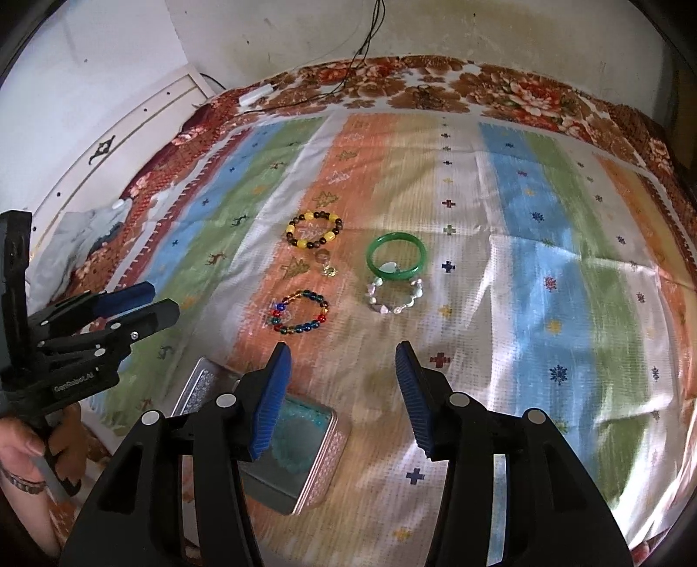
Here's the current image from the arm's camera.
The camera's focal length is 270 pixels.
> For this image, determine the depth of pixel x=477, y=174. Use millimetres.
386 mm.
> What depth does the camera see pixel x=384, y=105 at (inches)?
23.4 in.
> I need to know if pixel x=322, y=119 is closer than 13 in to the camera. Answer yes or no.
No.
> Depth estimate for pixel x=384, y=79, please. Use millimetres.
670 mm.
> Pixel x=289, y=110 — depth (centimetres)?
68.6 cm.
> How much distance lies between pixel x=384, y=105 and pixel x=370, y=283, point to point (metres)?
0.561 m.
